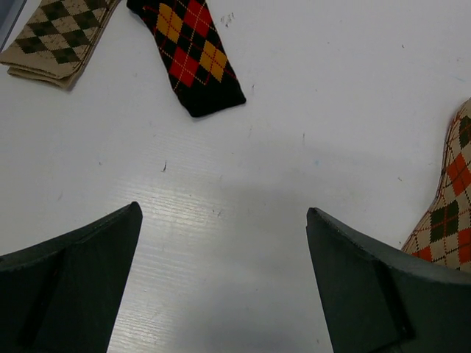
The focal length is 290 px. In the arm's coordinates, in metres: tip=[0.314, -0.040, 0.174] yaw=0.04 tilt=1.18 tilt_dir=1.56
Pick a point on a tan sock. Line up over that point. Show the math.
Tan sock: pixel (53, 48)
Spot straight below the gripper: (209, 239)
Gap right in the image ≈ -0.190 m
Gap up in the image ≈ 0.212 m
Image right, in the arm's axes = (cos(yaw), sin(yaw)) = (cos(0.04), sin(0.04)) = (0.999, 0.040)
Image up, in the arm's axes = (-sin(yaw), cos(yaw)) = (-0.040, 0.999)
Move = gap right * image right + gap up * image up = -0.190 * (0.999, 0.040) + 0.212 * (-0.040, 0.999) = (-0.198, 0.204) m
Goal = tip + move = (0.314, -0.040) + (-0.198, 0.204) = (0.116, 0.164) m
Length of the move = sqrt((-0.198)^2 + 0.204^2) = 0.284 m
Lined up already (within 0.02 m)? 0.284 >= 0.02, so no
